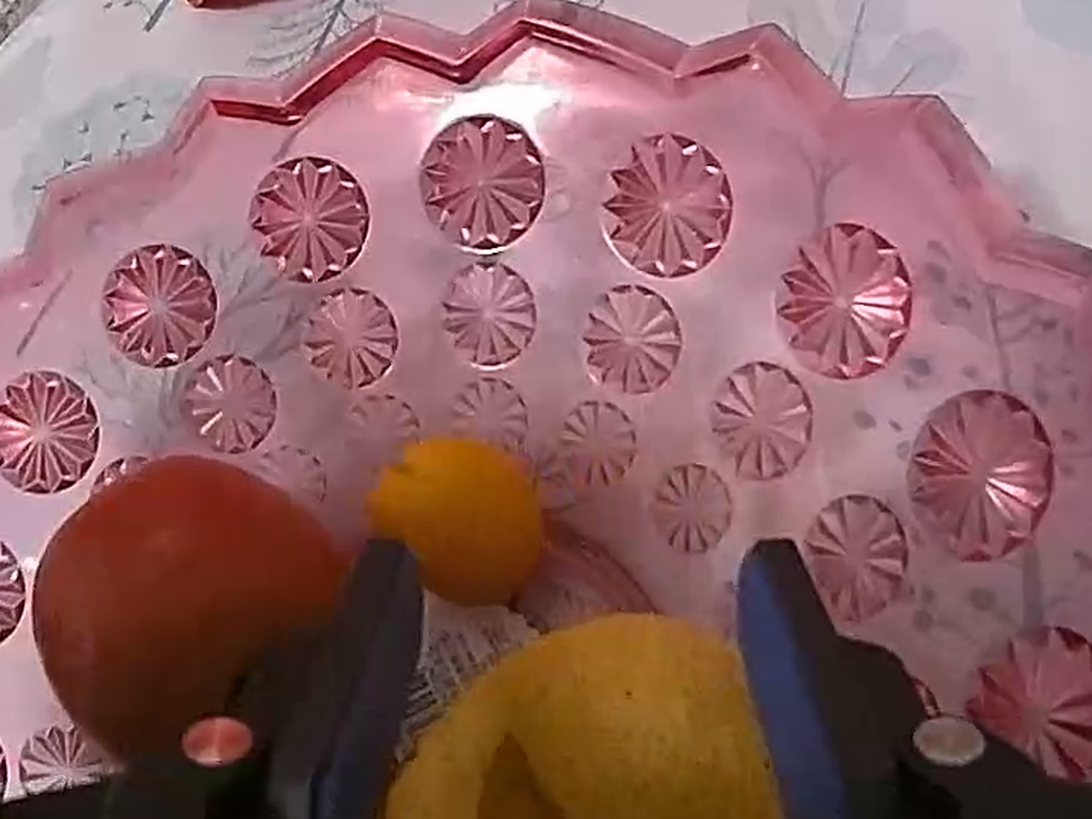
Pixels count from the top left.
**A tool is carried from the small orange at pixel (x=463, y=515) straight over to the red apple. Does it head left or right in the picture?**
left

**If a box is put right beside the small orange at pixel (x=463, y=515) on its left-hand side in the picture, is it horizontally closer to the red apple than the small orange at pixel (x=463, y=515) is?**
yes

